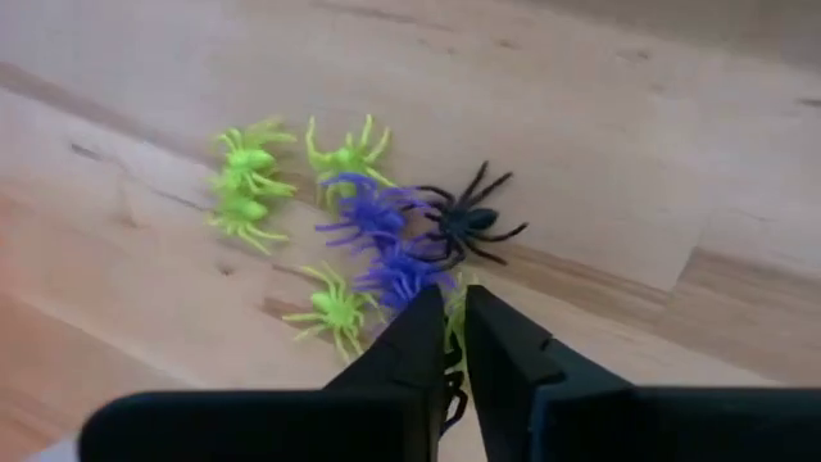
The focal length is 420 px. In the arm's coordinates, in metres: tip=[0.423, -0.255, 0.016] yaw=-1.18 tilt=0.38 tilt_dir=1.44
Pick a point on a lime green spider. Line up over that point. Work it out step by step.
Lime green spider: pixel (454, 312)
Spot straight below the gripper: (471, 284)
Error right in the picture ~ -0.004 m
Error up in the picture ~ -0.007 m
Picture right, in the arm's axes = (cos(yaw), sin(yaw)) = (cos(-1.18), sin(-1.18)) = (0.381, -0.925)
Picture up, in the arm's axes = (-sin(yaw), cos(yaw)) = (0.925, 0.381)
Move = error right * picture right + error up * picture up = -0.004 * (0.381, -0.925) + (-0.007) * (0.925, 0.381) = (-0.008, 0.001) m
Goal = tip + move = (0.423, -0.255) + (-0.008, 0.001) = (0.415, -0.254) m
Distance to move = sqrt((-0.008)**2 + 0.001**2) = 0.008 m
Lined up already (within 0.02 m)? 0.008 < 0.02, so yes
